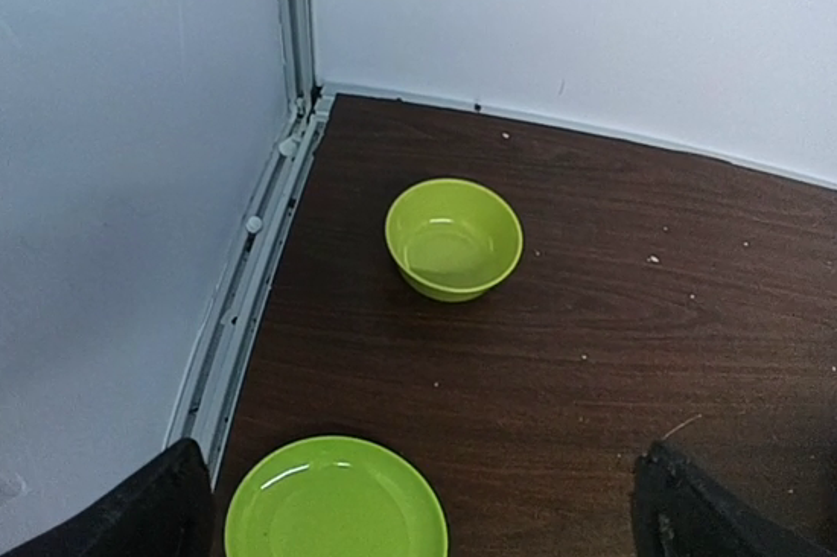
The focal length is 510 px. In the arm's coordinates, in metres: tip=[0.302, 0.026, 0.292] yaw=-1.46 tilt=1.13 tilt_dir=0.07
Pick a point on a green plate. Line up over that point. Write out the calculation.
Green plate: pixel (337, 504)
Where the gripper would land: (391, 546)
Gap right in the picture ~ -0.038 m
Gap up in the picture ~ 0.028 m
Picture right, in the arm's axes = (cos(yaw), sin(yaw)) = (cos(-1.46), sin(-1.46)) = (0.111, -0.994)
Picture up, in the arm's axes = (-sin(yaw), cos(yaw)) = (0.994, 0.111)
Move = gap right * picture right + gap up * picture up = -0.038 * (0.111, -0.994) + 0.028 * (0.994, 0.111) = (0.024, 0.041) m
Goal = tip + move = (0.302, 0.026) + (0.024, 0.041) = (0.326, 0.067) m
Length of the move = sqrt(0.024**2 + 0.041**2) = 0.048 m
Already lined up (within 0.02 m)? 0.048 >= 0.02, so no
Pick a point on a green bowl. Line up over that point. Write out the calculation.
Green bowl: pixel (452, 236)
Where the gripper would land: (391, 546)
Gap right in the picture ~ 0.047 m
Gap up in the picture ~ 0.262 m
Picture right, in the arm's axes = (cos(yaw), sin(yaw)) = (cos(-1.46), sin(-1.46)) = (0.111, -0.994)
Picture up, in the arm's axes = (-sin(yaw), cos(yaw)) = (0.994, 0.111)
Move = gap right * picture right + gap up * picture up = 0.047 * (0.111, -0.994) + 0.262 * (0.994, 0.111) = (0.266, -0.018) m
Goal = tip + move = (0.302, 0.026) + (0.266, -0.018) = (0.568, 0.008) m
Length of the move = sqrt(0.266**2 + (-0.018)**2) = 0.267 m
Already lined up (within 0.02 m)? 0.267 >= 0.02, so no
